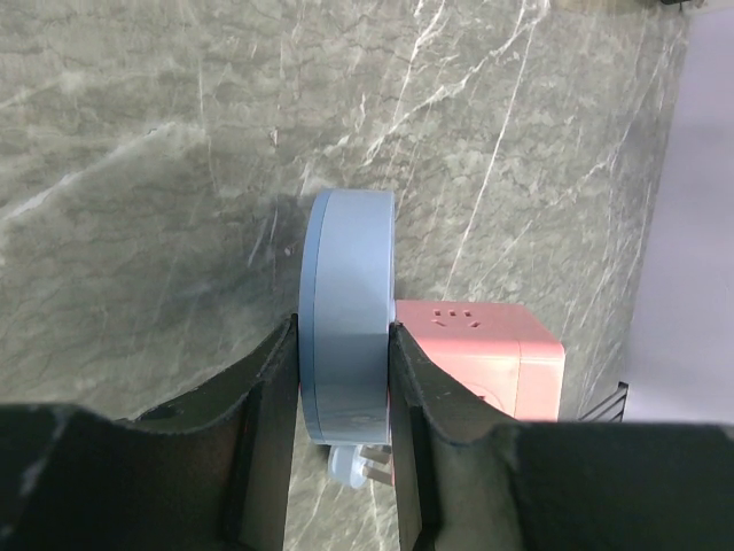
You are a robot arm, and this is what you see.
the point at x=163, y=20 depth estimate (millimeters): 169
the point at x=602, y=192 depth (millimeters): 479
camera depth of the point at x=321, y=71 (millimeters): 220
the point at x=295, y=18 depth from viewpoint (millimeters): 205
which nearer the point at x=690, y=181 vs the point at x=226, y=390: point at x=226, y=390
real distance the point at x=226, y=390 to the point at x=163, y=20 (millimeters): 154
